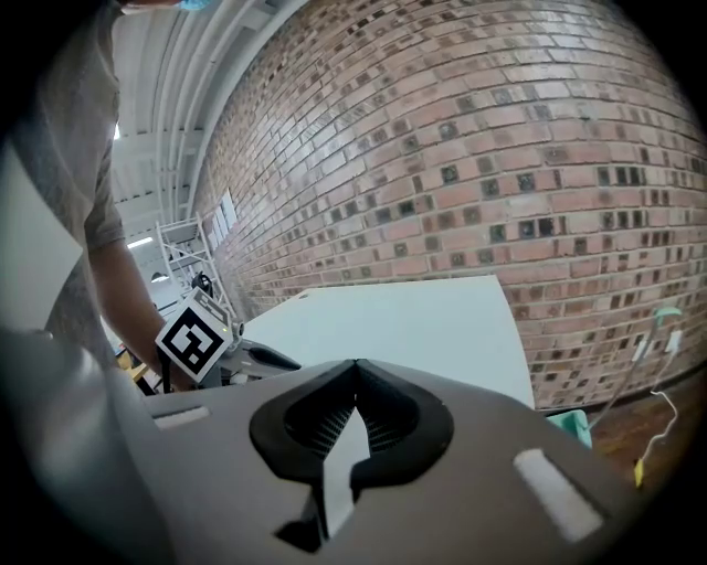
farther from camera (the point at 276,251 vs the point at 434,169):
The point at 276,251
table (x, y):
408,319
